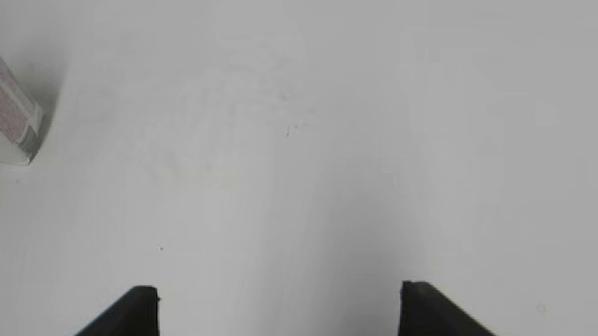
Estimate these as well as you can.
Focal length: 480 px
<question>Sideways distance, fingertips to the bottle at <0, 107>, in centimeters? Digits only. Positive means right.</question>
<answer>-19.9</answer>
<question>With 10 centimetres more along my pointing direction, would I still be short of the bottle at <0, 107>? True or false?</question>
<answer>true</answer>
